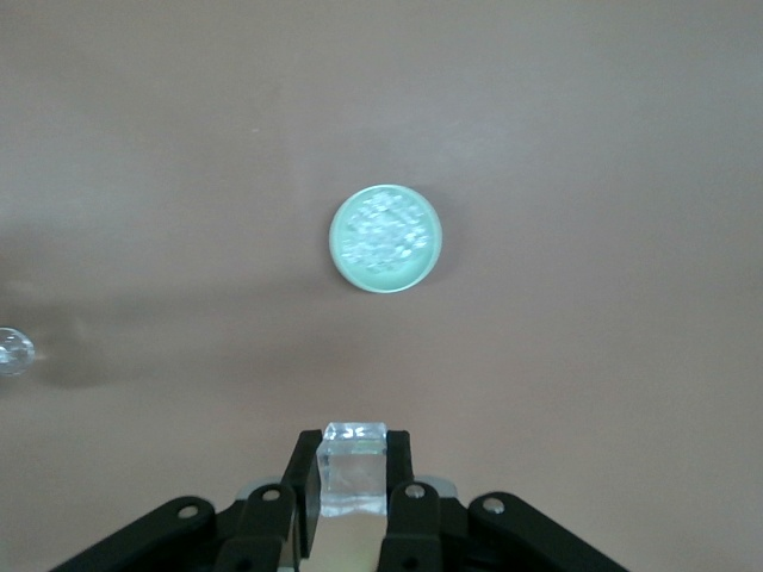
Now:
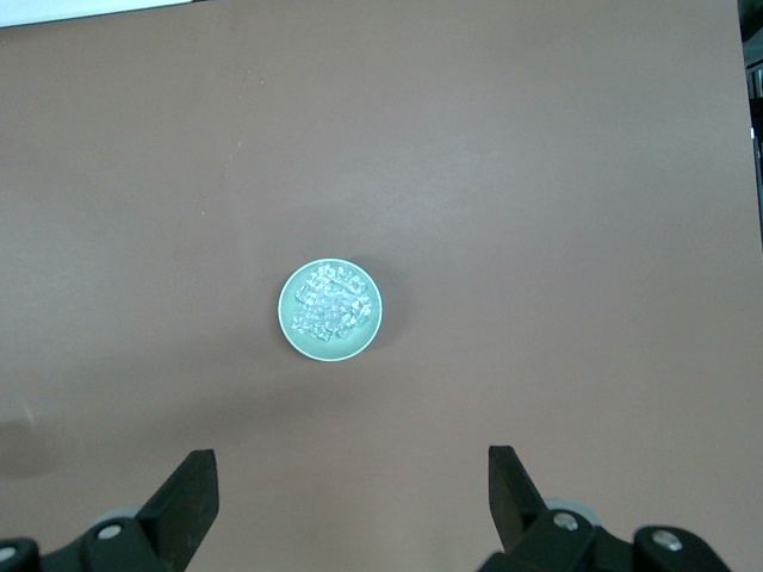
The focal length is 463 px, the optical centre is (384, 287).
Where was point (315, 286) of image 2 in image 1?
[369, 214]
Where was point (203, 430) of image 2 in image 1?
[248, 355]
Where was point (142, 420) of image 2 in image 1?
[189, 341]
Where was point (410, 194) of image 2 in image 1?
[475, 121]
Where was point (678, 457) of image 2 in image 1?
[728, 413]
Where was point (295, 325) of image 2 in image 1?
[346, 254]
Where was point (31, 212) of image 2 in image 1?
[79, 121]
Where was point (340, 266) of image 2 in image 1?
[396, 194]
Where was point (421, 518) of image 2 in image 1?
[460, 455]
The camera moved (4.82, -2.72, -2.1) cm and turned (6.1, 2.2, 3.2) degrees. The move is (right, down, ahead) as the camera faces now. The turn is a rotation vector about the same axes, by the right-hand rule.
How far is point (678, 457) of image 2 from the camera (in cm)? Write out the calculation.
In image 1: (728, 413)
Lens distortion: small
With the camera's turn undone = (728, 413) rotated by (-6.1, -2.2, -3.2) degrees = (720, 444)
Shift in x = 720 - 678 = 42 px
Pixels from centre = 720 - 384 = 336 px
Depth = (focal length * move right - pixels from centre * move ahead) / shift = (463 * 4.82 - 336 * (-2.1)) / 42 = (2231.66 - (-705.6)) / 42 = 2937.26 / 42 = 69.9 cm
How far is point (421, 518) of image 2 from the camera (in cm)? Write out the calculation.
In image 1: (460, 455)
Lens distortion: small
With the camera's turn undone = (460, 455) rotated by (-6.1, -2.2, -3.2) degrees = (456, 508)
Shift in x = 456 - 421 = 35 px
Pixels from centre = 456 - 384 = 72 px
Depth = (focal length * move right - pixels from centre * move ahead) / shift = (463 * 4.82 - 72 * (-2.1)) / 35 = (2231.66 - (-151.2)) / 35 = 2382.86 / 35 = 68.1 cm
